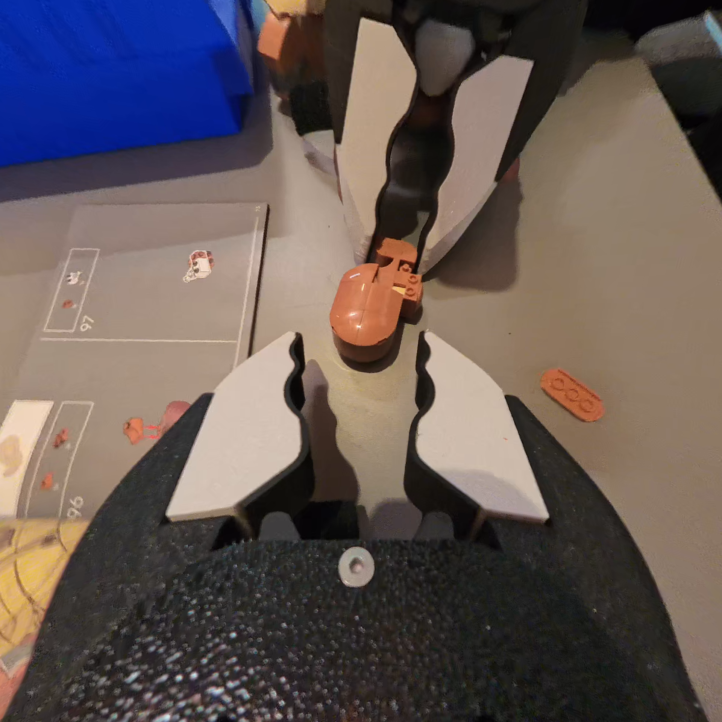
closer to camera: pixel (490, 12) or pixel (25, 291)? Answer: Pixel (490, 12).
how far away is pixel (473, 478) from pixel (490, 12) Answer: 163 millimeters.
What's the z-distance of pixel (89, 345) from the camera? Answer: 171 millimeters.
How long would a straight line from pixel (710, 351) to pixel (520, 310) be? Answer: 96 millimeters.
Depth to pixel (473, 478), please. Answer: 67 millimeters.
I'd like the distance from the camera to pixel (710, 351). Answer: 157 millimeters.
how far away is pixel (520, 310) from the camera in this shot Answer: 168 millimeters.
